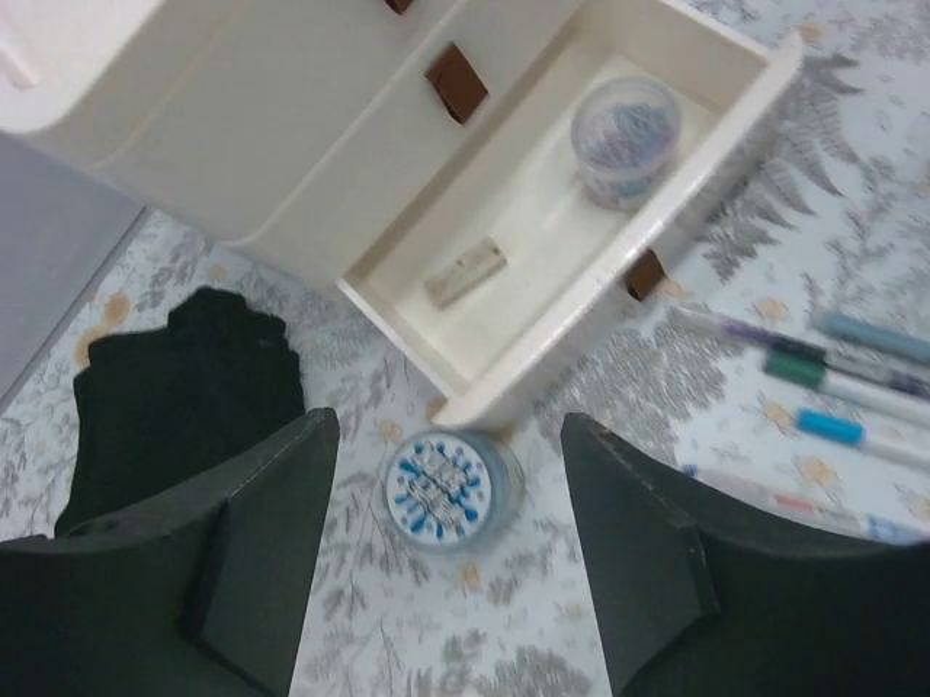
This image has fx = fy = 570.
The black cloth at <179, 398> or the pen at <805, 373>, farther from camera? the black cloth
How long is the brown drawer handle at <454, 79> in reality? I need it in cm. 3.2 centimetres
